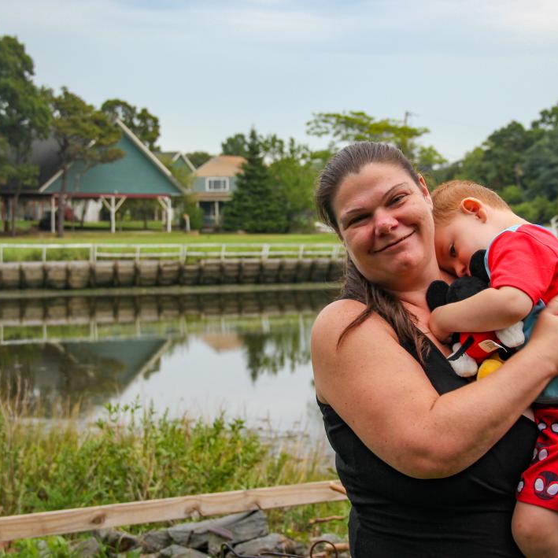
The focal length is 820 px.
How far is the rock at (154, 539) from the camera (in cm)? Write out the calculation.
Endpoints: (142, 546), (169, 535)
Physical size ≈ 16.2 cm
Size in the image = sqrt((169 - 142)^2 + (546 - 535)^2) = 29 px
Depth = focal length * physical size / size in the image = 820 * 16.2 / 29 = 458.1 cm
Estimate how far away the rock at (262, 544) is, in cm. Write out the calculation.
Endpoints: (234, 547), (298, 545)
Physical size ≈ 33.3 cm
Size in the image = sqrt((298 - 234)^2 + (547 - 545)^2) = 64 px
Depth = focal length * physical size / size in the image = 820 * 33.3 / 64 = 426.7 cm
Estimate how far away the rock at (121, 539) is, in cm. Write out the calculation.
Endpoints: (104, 535), (139, 545)
Physical size ≈ 19.8 cm
Size in the image = sqrt((139 - 104)^2 + (545 - 535)^2) = 36 px
Depth = focal length * physical size / size in the image = 820 * 19.8 / 36 = 451.0 cm
